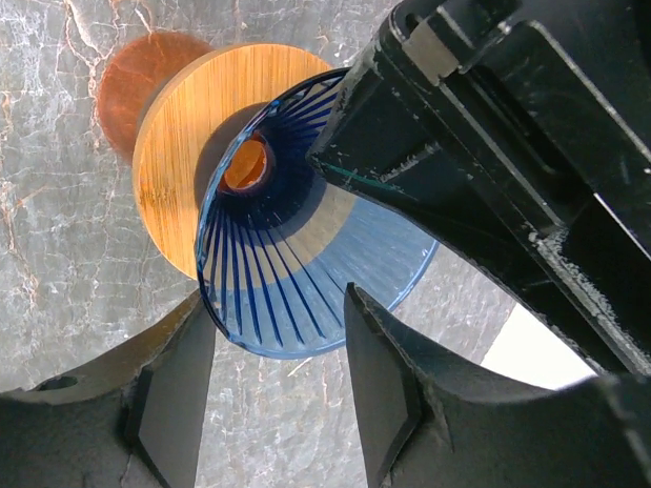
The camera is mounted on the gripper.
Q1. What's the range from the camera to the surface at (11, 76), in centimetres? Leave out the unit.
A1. 23.3

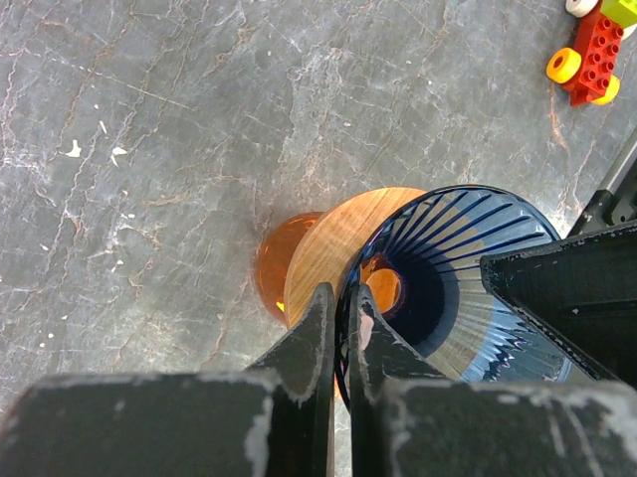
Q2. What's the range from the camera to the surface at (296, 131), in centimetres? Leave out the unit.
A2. 31.7

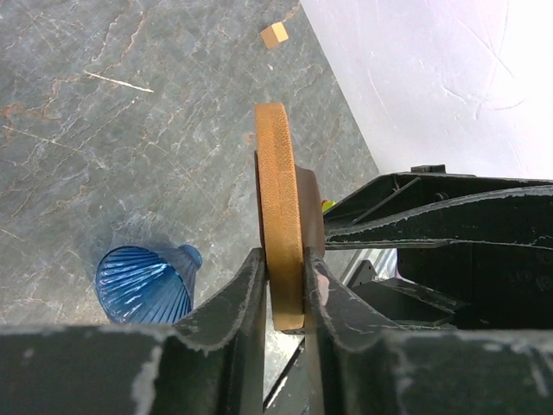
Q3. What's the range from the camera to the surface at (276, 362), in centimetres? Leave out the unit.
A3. 47.9

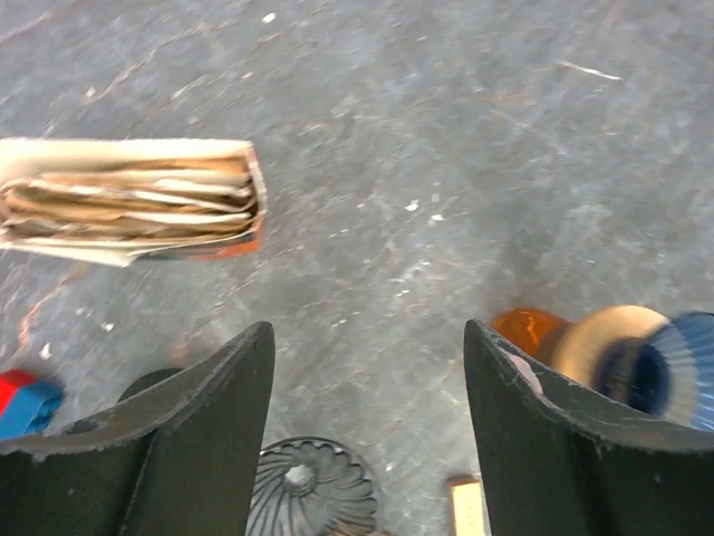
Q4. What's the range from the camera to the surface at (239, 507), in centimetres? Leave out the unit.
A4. 10.7

